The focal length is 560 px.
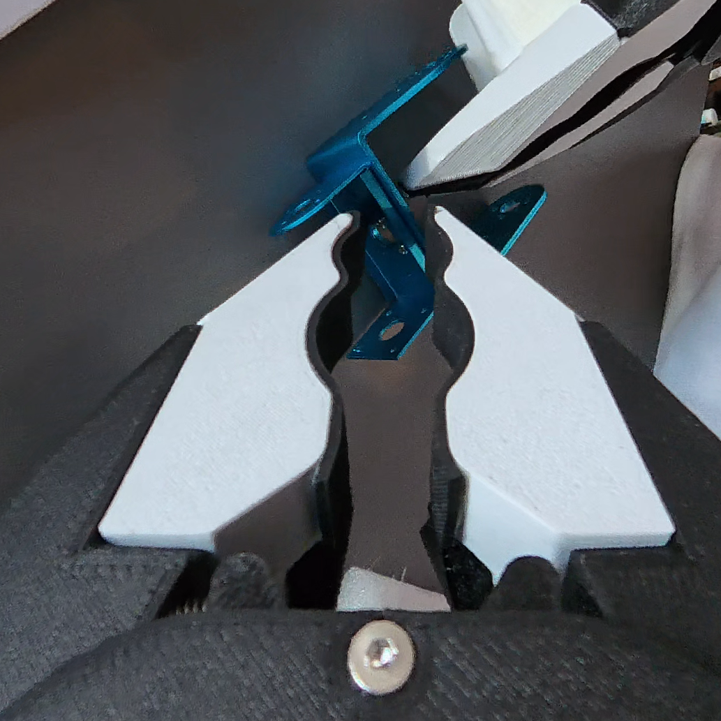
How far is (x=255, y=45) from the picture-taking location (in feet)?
0.46

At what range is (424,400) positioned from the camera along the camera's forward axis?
17.9 cm

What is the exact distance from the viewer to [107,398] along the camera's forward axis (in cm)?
12.6

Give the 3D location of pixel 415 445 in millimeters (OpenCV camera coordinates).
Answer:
(18, 23, 177)

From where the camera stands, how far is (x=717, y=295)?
24.9 centimetres

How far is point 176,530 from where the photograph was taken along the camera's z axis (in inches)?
2.78

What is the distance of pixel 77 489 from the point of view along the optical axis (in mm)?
76

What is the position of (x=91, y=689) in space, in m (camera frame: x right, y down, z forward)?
(-0.022, 0.027, 0.056)

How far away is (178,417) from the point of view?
8.3 cm

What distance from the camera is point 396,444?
0.17 meters

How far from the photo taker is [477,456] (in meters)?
0.07
